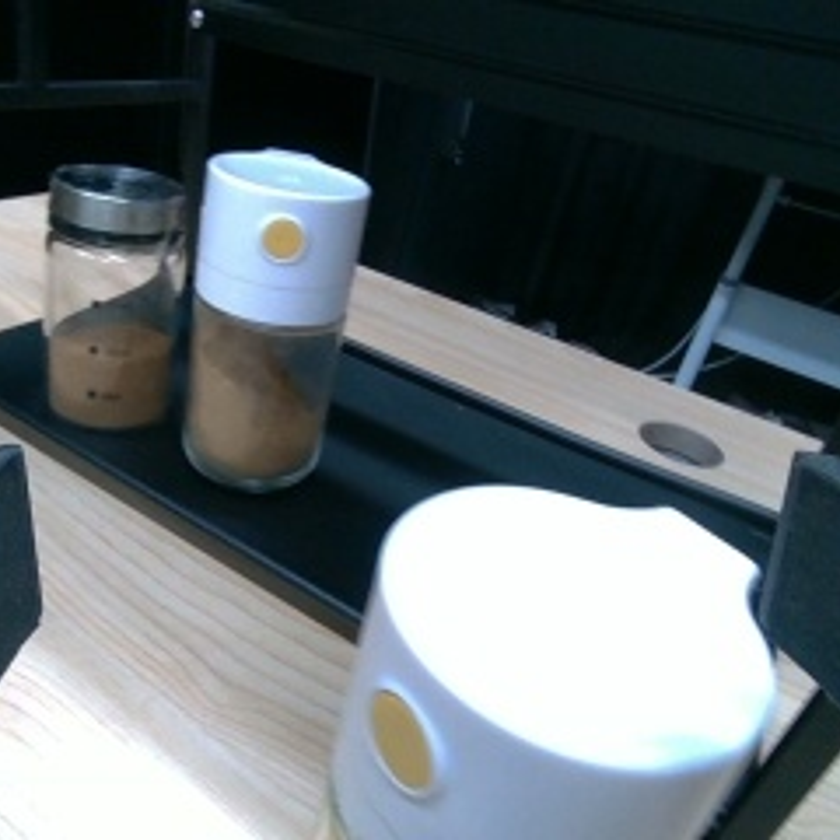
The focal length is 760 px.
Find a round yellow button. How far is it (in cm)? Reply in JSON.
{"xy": [285, 236], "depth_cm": 24.2}
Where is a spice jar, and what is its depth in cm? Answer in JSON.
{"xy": [113, 246], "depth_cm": 28.3}
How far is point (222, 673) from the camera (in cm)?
23.5
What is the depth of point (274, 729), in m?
0.22
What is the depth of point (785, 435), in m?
0.46
